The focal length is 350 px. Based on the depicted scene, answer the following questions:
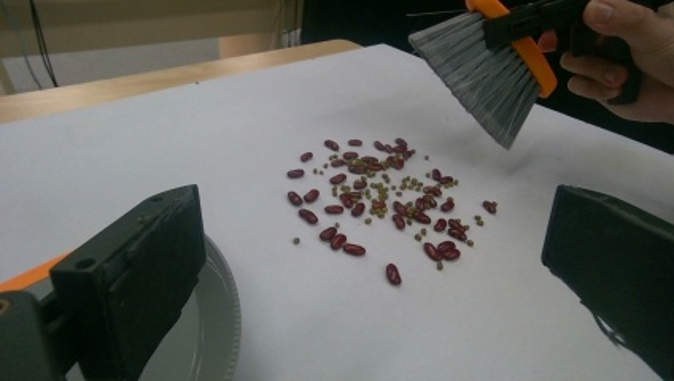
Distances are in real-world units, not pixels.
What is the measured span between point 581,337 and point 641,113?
8.70 inches

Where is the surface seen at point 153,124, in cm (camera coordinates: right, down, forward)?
(-17.6, -6.3, 33.1)

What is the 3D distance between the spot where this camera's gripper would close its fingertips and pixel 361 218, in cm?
16.0

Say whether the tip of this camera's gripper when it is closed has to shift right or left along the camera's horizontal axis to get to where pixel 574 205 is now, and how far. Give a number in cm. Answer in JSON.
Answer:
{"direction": "right", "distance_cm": 4.6}

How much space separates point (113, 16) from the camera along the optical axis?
1.233 m

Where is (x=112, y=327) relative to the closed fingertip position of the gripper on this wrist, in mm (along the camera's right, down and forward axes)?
(-48, 16, -56)

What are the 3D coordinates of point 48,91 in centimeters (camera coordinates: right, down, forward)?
(-31.8, -10.9, 37.9)

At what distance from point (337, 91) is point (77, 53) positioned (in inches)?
49.31

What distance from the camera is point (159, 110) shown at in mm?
354

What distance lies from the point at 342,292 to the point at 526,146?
32.6cm

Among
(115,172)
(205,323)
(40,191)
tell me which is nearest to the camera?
(205,323)

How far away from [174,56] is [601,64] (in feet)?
5.098

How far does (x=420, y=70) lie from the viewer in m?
0.584

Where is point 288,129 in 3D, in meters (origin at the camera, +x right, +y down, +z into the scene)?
(-0.049, -0.063, 0.362)

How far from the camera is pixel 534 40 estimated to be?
299mm

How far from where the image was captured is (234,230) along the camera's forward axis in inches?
9.47

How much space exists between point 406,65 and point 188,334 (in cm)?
54.4

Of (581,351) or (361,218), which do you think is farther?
(361,218)

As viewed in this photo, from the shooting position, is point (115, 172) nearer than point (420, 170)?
Yes

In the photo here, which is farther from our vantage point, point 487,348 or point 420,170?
point 420,170

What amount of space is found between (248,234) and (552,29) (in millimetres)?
290

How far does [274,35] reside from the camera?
1.717 metres

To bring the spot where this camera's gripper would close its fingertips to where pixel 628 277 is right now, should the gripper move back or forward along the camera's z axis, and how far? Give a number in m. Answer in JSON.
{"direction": "back", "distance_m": 0.043}

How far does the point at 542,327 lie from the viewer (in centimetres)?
21.5

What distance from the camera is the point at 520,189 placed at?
33.7 cm

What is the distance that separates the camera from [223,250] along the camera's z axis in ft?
0.744

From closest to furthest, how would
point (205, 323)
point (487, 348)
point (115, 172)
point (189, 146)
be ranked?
point (205, 323) < point (487, 348) < point (115, 172) < point (189, 146)
